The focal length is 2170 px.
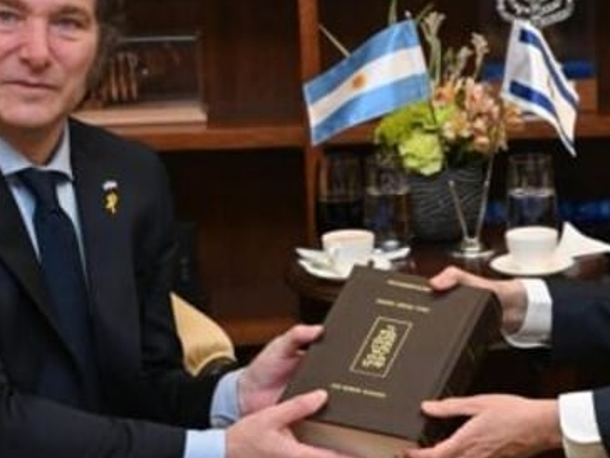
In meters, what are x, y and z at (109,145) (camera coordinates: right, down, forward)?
(-0.27, -0.11, 2.97)

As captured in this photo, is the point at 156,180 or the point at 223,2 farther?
the point at 223,2

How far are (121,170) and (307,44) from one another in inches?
40.8

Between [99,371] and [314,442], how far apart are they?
0.30 meters

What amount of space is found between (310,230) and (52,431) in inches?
59.4

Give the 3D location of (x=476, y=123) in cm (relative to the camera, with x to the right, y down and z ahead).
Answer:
(29, -18, 361)

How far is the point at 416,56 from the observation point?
3.63 meters

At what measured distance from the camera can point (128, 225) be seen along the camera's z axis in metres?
2.89

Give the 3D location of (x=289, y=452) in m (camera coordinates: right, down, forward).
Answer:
(-0.02, 0.28, 2.69)

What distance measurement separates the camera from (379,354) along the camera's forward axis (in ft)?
9.14

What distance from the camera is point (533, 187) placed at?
3608mm

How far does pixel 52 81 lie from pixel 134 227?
0.28 m

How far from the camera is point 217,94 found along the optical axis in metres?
4.26

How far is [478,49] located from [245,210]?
29.8 inches

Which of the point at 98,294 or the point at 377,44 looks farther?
the point at 377,44

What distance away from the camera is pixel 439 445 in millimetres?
2705

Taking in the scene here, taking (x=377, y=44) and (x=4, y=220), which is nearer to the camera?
(x=4, y=220)

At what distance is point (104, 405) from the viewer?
113 inches

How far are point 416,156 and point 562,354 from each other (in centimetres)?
59

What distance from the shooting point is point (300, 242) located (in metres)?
4.29

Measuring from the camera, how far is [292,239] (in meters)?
4.30
